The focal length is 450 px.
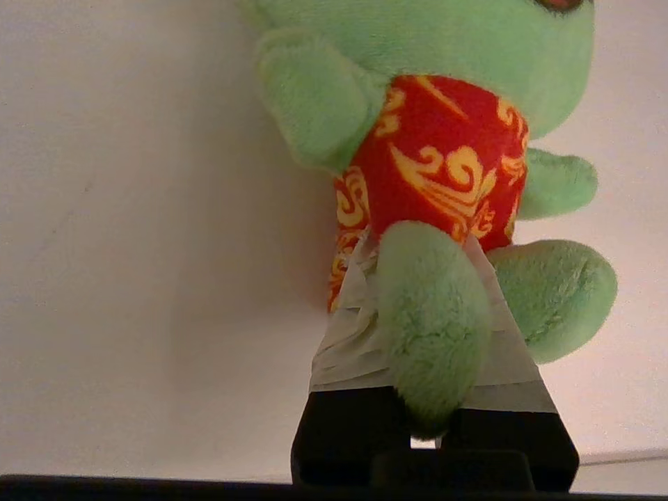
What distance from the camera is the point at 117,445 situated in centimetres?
16.9

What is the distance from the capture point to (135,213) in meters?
0.182

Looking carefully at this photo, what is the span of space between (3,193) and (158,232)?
0.053m

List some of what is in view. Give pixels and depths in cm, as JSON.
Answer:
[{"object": "frog", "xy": [451, 154], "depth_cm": 12.4}]

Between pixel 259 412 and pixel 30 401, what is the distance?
0.079 meters

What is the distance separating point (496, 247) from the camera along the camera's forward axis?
0.477ft

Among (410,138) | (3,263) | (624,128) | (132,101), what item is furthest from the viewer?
(624,128)

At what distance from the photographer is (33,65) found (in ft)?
0.596

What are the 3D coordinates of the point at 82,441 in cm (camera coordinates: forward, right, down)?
(16.6, -8.9, 6.8)

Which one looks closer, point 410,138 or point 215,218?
point 410,138

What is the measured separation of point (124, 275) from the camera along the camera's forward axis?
177 mm

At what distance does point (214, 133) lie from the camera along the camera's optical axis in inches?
7.72

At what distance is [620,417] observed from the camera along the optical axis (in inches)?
9.17

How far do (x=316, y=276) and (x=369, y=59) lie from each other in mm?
96

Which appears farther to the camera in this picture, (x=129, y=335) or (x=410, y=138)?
(x=129, y=335)

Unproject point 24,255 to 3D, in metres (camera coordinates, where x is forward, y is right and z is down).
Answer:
(0.170, -0.111, 0.002)

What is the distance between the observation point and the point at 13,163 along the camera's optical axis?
0.570 ft

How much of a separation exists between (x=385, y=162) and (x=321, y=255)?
0.266 ft
